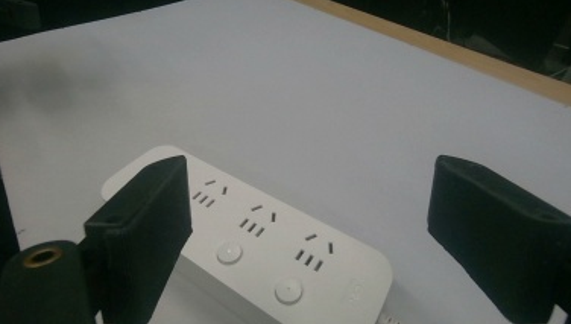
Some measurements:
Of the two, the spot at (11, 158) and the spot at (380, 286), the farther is the spot at (11, 158).
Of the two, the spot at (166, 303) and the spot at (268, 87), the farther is the spot at (268, 87).
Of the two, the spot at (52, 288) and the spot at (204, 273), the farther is the spot at (204, 273).
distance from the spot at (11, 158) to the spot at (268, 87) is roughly 270mm
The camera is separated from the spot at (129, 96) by 378mm.
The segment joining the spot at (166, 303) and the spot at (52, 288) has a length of 176mm.
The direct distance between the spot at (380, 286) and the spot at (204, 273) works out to 101mm.
